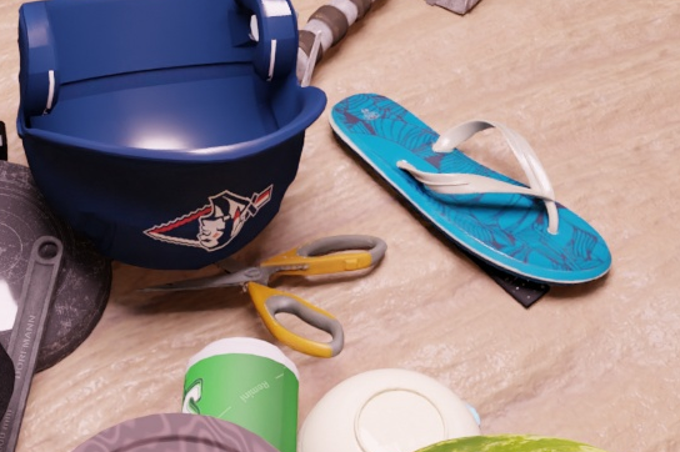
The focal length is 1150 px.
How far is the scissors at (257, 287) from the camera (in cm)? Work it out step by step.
Edges: (153, 292), (360, 235)
Real size across the line of sight ≈ 17.4 cm
Size in the image = √((360 − 153)² + (292 − 235)²) = 215 px
Distance = focal length × real size / size in the image = 1150 × 17.4 / 215 = 93.1 cm
